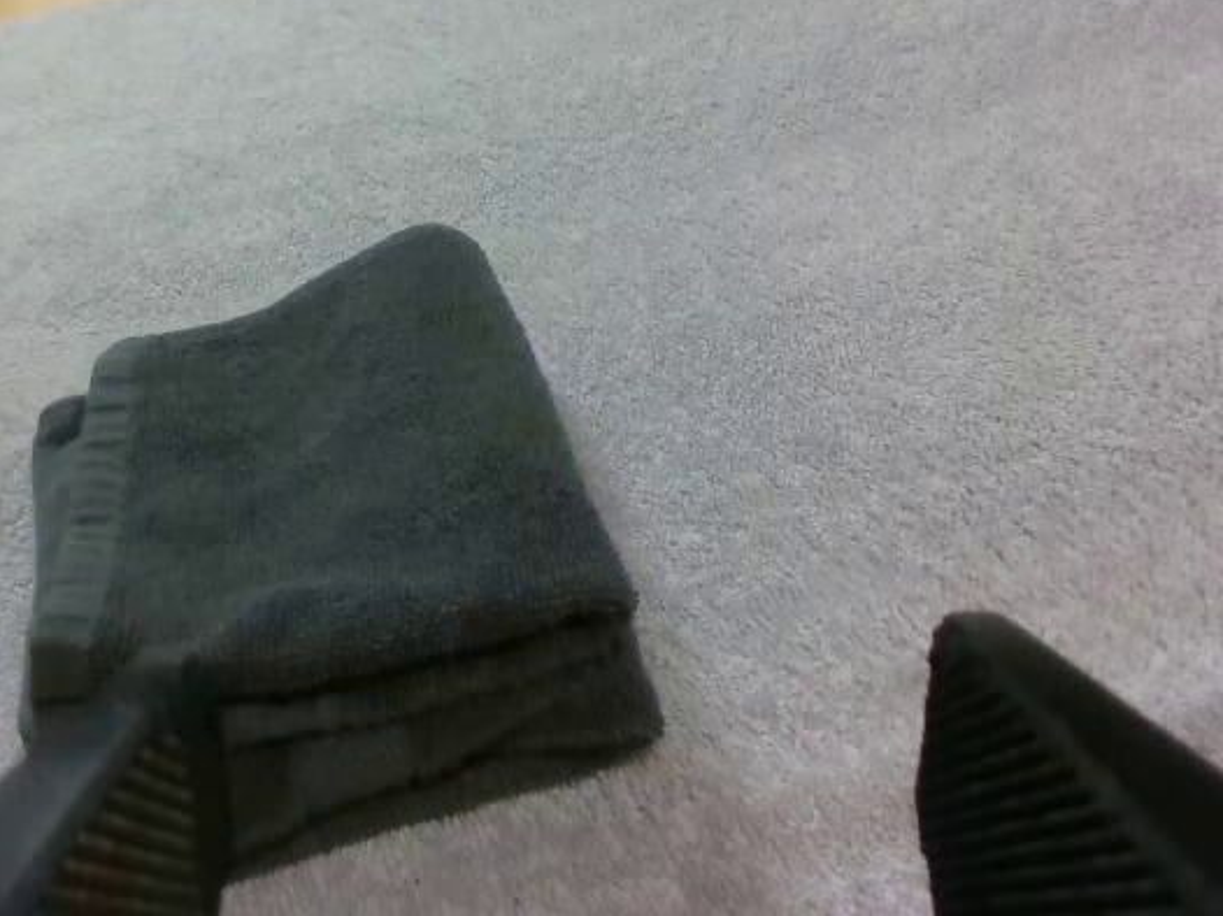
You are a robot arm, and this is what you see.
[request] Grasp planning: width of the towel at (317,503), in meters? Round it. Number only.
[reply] 0.14
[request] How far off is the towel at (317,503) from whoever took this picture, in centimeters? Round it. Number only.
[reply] 35
